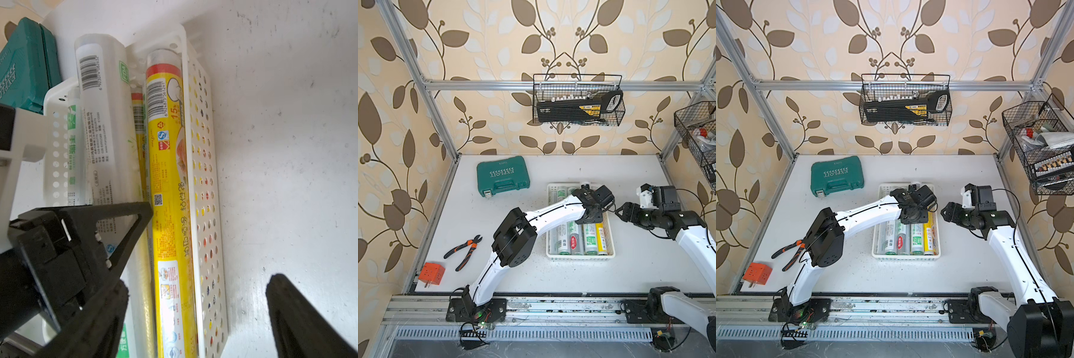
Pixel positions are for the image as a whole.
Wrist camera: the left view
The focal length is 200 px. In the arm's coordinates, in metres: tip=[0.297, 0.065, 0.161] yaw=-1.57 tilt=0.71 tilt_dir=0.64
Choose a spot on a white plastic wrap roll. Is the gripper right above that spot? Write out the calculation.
White plastic wrap roll: pixel (104, 124)
Where the gripper would land: (251, 234)
Gap right in the image: about -0.115 m
Gap up in the image: about 0.104 m
Image right, in the arm's axes = (cos(yaw), sin(yaw)) = (cos(-1.57), sin(-1.57)) = (0.001, -1.000)
Image up, in the arm's axes = (-sin(yaw), cos(yaw)) = (1.000, 0.001)
Move = gap right * image right + gap up * image up = -0.115 * (0.001, -1.000) + 0.104 * (1.000, 0.001) = (0.104, 0.115) m
New position = tip + move = (0.297, 0.065) + (0.104, 0.115) = (0.401, 0.180) m
Length of the move = sqrt(0.104^2 + 0.115^2) = 0.155 m
Lined up (within 0.02 m)? 0.155 >= 0.02, so no
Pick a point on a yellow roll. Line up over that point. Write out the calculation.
Yellow roll: pixel (168, 185)
Where the gripper would land: (251, 234)
Gap right in the image: about -0.069 m
Gap up in the image: about 0.050 m
Image right, in the arm's axes = (cos(yaw), sin(yaw)) = (cos(-1.57), sin(-1.57)) = (0.001, -1.000)
Image up, in the arm's axes = (-sin(yaw), cos(yaw)) = (1.000, 0.001)
Move = gap right * image right + gap up * image up = -0.069 * (0.001, -1.000) + 0.050 * (1.000, 0.001) = (0.050, 0.069) m
New position = tip + move = (0.297, 0.065) + (0.050, 0.069) = (0.347, 0.134) m
Length of the move = sqrt(0.050^2 + 0.069^2) = 0.085 m
Lined up before moving (within 0.02 m)? 0.085 >= 0.02, so no
